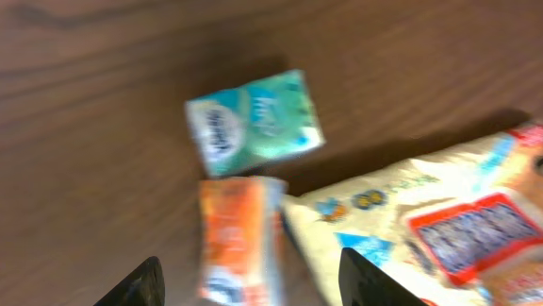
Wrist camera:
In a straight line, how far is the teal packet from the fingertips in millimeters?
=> 112 millimetres
